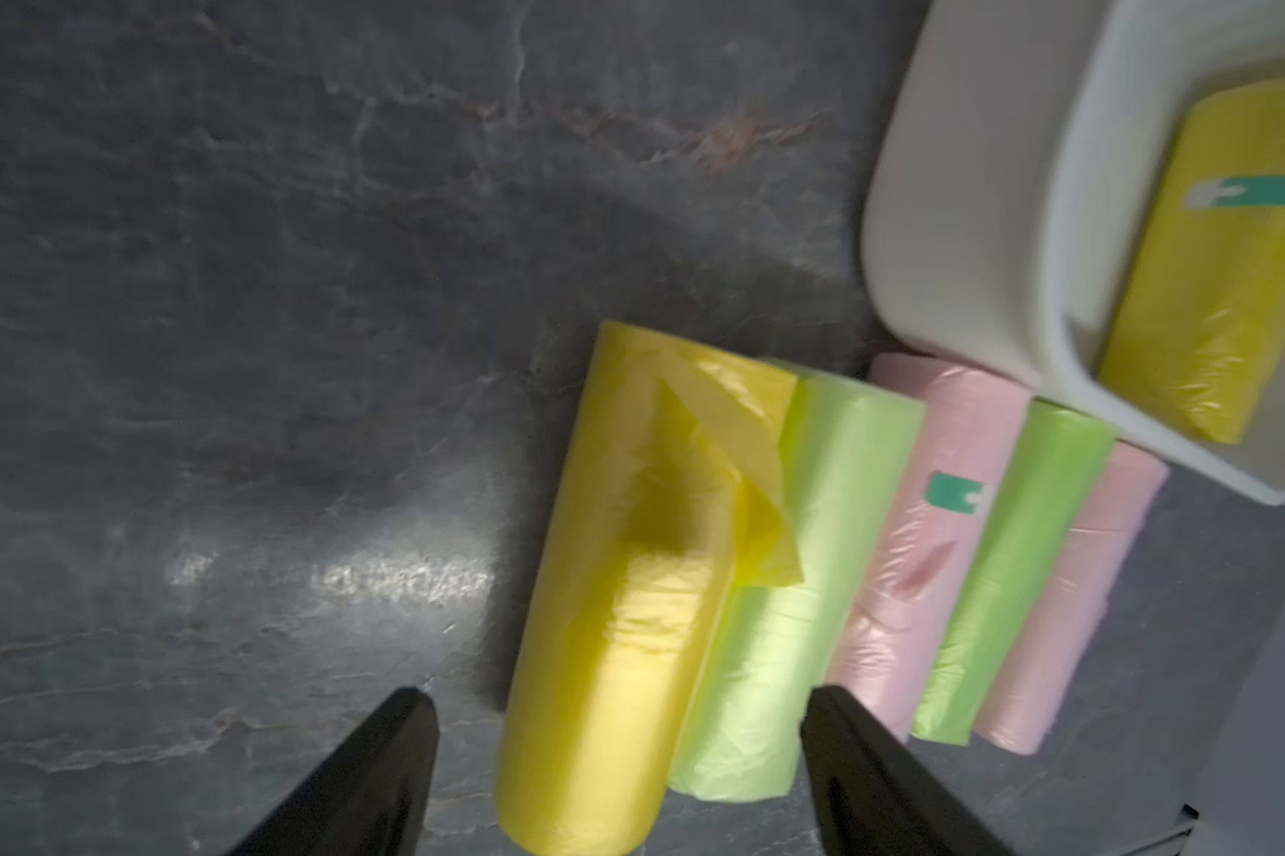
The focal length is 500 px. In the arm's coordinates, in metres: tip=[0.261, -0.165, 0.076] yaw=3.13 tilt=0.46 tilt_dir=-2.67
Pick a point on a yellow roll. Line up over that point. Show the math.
Yellow roll: pixel (666, 520)
Where the gripper would land: (563, 627)
Offset right in the image ~ 0.023 m
Offset up in the image ~ 0.026 m
Image right, in the arm's axes = (cos(yaw), sin(yaw)) = (cos(3.13), sin(3.13)) = (-1.000, 0.012)
Image up, in the arm's axes = (-sin(yaw), cos(yaw)) = (-0.012, -1.000)
Move = offset right * image right + offset up * image up = 0.023 * (-1.000, 0.012) + 0.026 * (-0.012, -1.000) = (-0.023, -0.026) m
Target = tip + move = (0.261, -0.165) + (-0.023, -0.026) = (0.238, -0.191) m
Length of the move = sqrt((-0.023)**2 + (-0.026)**2) = 0.035 m
Lined up before the move (within 0.02 m)? 0.035 >= 0.02, so no
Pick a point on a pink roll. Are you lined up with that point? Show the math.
Pink roll: pixel (975, 404)
Where the gripper would land: (563, 627)
Offset right in the image ~ 0.131 m
Offset up in the image ~ 0.042 m
Image right, in the arm's axes = (cos(yaw), sin(yaw)) = (cos(3.13), sin(3.13)) = (-1.000, 0.012)
Image up, in the arm's axes = (-sin(yaw), cos(yaw)) = (-0.012, -1.000)
Move = offset right * image right + offset up * image up = 0.131 * (-1.000, 0.012) + 0.042 * (-0.012, -1.000) = (-0.132, -0.040) m
Target = tip + move = (0.261, -0.165) + (-0.132, -0.040) = (0.129, -0.205) m
Length of the move = sqrt((-0.132)**2 + (-0.040)**2) = 0.138 m
Lined up (within 0.02 m)? 0.138 >= 0.02, so no
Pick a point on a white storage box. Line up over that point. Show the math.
White storage box: pixel (1049, 93)
Where the gripper would land: (563, 627)
Offset right in the image ~ 0.110 m
Offset up in the image ~ 0.113 m
Image right, in the arm's axes = (cos(yaw), sin(yaw)) = (cos(3.13), sin(3.13)) = (-1.000, 0.012)
Image up, in the arm's axes = (-sin(yaw), cos(yaw)) = (-0.012, -1.000)
Move = offset right * image right + offset up * image up = 0.110 * (-1.000, 0.012) + 0.113 * (-0.012, -1.000) = (-0.111, -0.112) m
Target = tip + move = (0.261, -0.165) + (-0.111, -0.112) = (0.150, -0.277) m
Length of the move = sqrt((-0.111)**2 + (-0.112)**2) = 0.158 m
Lined up before the move (within 0.02 m)? 0.158 >= 0.02, so no
